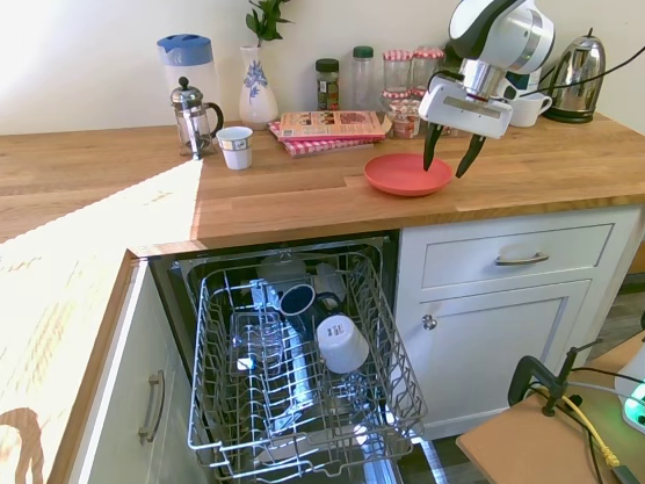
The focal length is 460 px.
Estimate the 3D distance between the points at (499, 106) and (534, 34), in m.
0.184
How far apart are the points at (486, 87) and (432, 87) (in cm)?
10.1
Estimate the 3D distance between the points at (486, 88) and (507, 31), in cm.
14.1
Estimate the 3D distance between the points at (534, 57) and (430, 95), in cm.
18.8
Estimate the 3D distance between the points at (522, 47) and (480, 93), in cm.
14.0
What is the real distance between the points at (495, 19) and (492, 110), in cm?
24.2
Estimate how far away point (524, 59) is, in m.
0.768
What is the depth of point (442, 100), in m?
0.885
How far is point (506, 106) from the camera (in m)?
0.921
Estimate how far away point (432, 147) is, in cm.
94.0
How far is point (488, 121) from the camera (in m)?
0.937
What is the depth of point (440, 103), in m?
0.885
